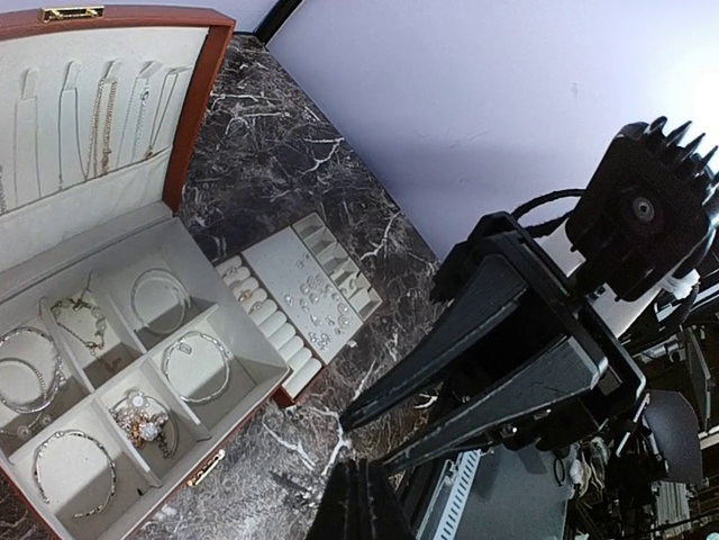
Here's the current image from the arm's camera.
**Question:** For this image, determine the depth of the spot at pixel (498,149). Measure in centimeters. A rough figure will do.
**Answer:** The depth is 65 centimeters.

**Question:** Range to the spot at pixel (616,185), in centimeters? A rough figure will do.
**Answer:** It's 9 centimeters away.

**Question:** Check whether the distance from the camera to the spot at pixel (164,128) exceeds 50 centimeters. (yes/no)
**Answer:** no

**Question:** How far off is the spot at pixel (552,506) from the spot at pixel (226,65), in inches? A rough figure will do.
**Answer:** About 41 inches apart.

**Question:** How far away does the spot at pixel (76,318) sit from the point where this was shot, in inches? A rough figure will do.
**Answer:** The camera is 10 inches from the spot at pixel (76,318).

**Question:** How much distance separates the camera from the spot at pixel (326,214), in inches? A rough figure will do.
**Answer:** Roughly 22 inches from the viewpoint.

